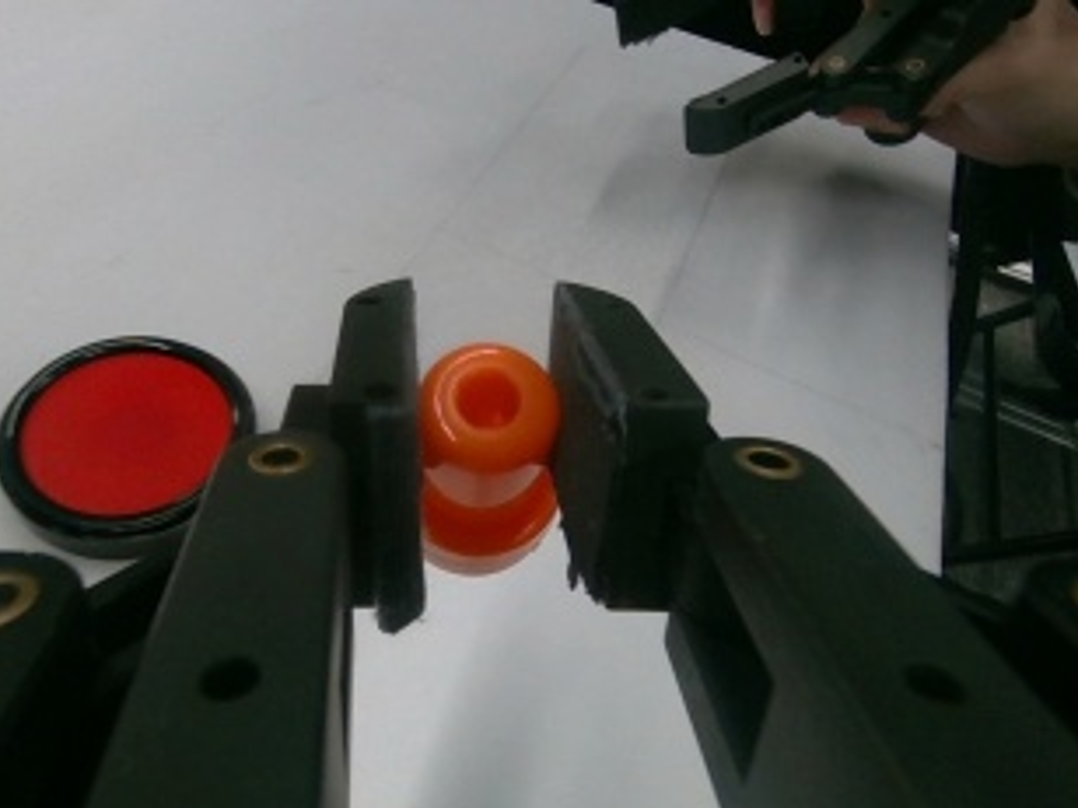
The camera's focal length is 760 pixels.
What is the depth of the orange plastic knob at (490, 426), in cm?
11.0
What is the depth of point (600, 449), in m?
0.09
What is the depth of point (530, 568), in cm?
21.4
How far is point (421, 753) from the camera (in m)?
0.18
